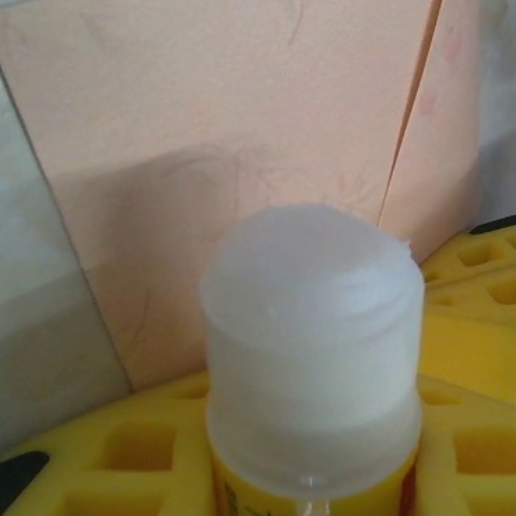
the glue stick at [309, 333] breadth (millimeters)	21
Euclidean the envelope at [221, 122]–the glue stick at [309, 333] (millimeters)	43
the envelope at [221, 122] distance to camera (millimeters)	82
